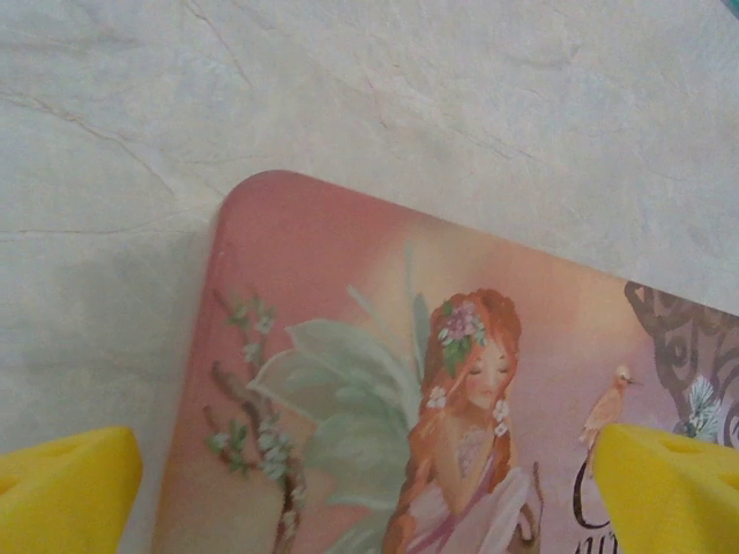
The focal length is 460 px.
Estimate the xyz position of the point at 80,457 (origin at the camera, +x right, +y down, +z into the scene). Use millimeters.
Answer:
(-48, 30, 76)

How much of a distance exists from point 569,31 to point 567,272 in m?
0.201

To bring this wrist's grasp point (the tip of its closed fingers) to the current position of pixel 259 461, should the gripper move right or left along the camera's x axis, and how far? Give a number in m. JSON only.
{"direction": "left", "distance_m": 0.023}

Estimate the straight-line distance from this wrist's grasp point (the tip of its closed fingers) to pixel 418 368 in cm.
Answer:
2.8

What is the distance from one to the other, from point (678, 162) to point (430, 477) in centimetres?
31.5

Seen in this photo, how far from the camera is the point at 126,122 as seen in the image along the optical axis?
0.527 feet

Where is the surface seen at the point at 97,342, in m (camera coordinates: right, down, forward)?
(-0.092, 0.022, 0.156)

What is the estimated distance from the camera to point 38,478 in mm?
68

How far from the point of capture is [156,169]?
0.540ft

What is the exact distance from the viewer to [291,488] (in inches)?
3.87

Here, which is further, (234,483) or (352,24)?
(352,24)

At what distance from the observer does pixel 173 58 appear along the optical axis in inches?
6.60

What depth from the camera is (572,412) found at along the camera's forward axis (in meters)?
0.140

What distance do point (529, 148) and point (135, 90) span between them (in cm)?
19.5

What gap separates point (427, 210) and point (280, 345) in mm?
139

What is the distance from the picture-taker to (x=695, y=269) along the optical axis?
32.4 centimetres

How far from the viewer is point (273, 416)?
97 mm

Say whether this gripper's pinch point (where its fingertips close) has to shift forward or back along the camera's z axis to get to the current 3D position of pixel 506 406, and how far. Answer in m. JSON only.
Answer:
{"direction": "forward", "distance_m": 0.035}

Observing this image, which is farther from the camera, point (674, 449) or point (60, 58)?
point (60, 58)

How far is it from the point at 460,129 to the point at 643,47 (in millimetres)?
173

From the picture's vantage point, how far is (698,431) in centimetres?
17.1

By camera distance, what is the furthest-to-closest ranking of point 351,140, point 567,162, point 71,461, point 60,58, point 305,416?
point 567,162 > point 351,140 > point 60,58 > point 305,416 > point 71,461

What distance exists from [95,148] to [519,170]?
20.0 centimetres

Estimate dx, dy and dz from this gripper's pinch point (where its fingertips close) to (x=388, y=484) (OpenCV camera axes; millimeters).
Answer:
(5, 15, 17)

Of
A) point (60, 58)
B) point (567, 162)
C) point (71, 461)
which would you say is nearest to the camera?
point (71, 461)

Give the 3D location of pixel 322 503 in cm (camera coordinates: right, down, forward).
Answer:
(-0.9, 5.1, 10.2)
